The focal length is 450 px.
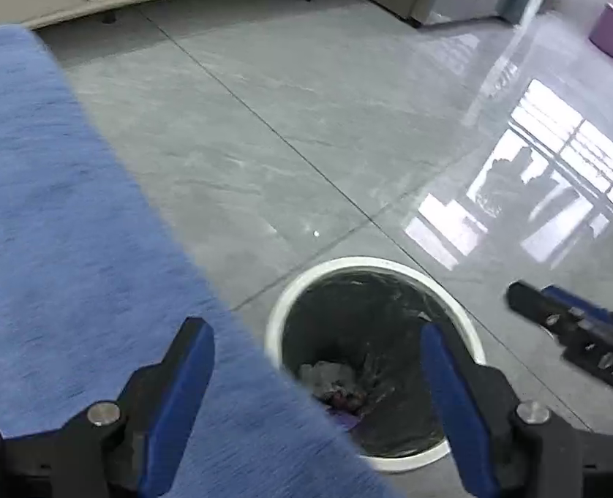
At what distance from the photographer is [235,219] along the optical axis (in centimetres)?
86.5

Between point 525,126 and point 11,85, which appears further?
point 525,126

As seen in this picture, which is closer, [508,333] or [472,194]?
[508,333]

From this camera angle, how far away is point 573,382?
0.84 metres

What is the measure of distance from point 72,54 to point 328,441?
1231mm

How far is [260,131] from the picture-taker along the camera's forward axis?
1.04m

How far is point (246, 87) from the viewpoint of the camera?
1.13 metres

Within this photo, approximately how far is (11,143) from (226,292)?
21.60 inches

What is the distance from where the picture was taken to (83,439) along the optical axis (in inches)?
2.75

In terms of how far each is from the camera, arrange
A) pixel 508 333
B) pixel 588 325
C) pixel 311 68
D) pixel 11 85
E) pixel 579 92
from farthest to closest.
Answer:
1. pixel 579 92
2. pixel 311 68
3. pixel 508 333
4. pixel 11 85
5. pixel 588 325

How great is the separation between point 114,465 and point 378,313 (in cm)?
53.1

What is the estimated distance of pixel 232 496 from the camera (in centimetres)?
16.9

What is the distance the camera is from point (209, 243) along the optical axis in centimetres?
81.9

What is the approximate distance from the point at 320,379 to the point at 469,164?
32.80 inches

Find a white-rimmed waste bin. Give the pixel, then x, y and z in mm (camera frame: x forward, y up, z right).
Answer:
(362,265), at (527, -20, 66)

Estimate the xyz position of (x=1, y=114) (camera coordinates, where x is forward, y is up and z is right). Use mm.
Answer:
(251, 88, -215)

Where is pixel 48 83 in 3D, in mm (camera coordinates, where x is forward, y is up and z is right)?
(280, 120, -195)

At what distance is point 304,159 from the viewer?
1.02m
